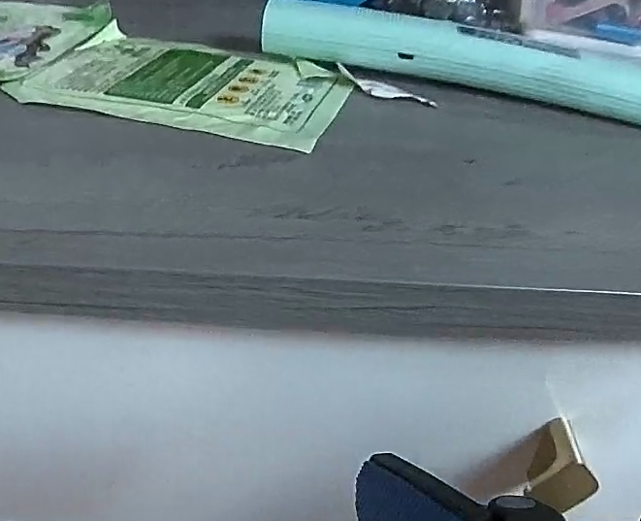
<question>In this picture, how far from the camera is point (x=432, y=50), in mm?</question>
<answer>Maybe 309 mm.</answer>
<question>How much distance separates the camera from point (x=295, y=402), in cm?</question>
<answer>I'd estimate 22.2 cm.</answer>
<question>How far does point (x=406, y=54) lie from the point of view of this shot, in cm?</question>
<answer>Close to 30.9 cm.</answer>
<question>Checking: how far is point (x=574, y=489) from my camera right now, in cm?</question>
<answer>About 23.0 cm.</answer>
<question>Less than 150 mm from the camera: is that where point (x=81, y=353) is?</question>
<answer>No</answer>
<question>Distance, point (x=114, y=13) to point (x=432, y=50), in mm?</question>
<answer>It's about 196 mm.</answer>
